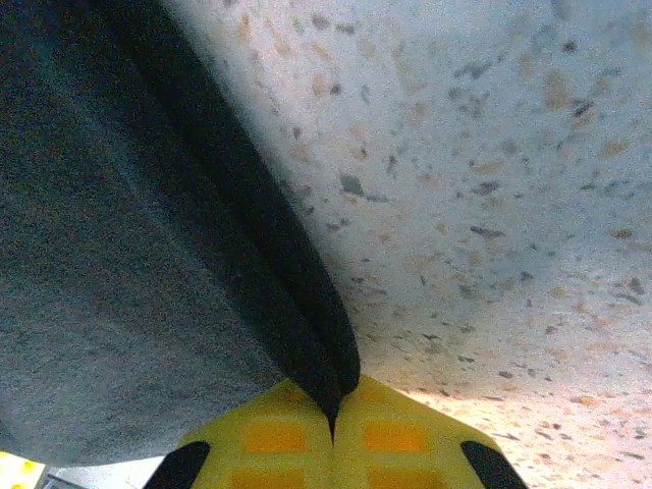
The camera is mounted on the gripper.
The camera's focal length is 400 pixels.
Of pixel (35, 280) and pixel (331, 257), the shallower in depth is pixel (331, 257).
From pixel (446, 378) to the hem at (296, 307) it is 3.6 cm.
In the real scene, pixel (196, 284) and pixel (491, 398) are separated by 6.6 cm, point to point.
Looking through the camera, the hem at (296, 307) is about 7.3 cm away.
From the viewpoint of this photo, pixel (446, 378) is 8.3 cm away.
From pixel (35, 280) to pixel (331, 257) it is 7.6 cm.
